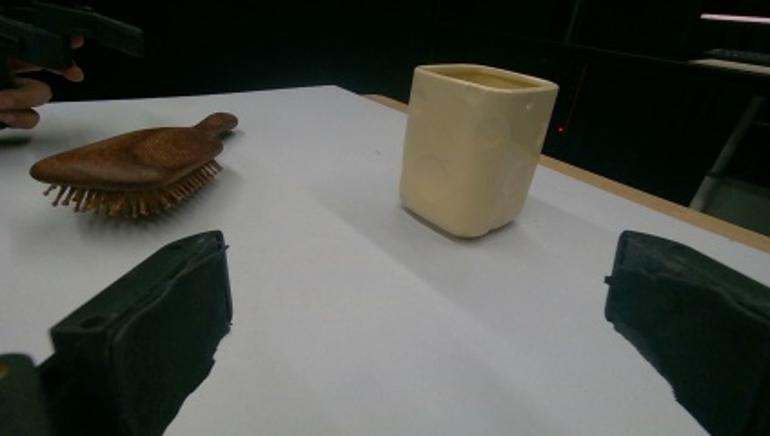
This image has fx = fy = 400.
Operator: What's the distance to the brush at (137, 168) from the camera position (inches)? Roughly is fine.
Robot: Around 10 inches.
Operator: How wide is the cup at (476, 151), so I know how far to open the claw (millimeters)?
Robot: About 96 millimeters.
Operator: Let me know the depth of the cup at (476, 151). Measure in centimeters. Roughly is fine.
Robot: That's 25 centimeters.
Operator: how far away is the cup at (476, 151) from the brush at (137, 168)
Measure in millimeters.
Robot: Estimated: 213 millimeters.
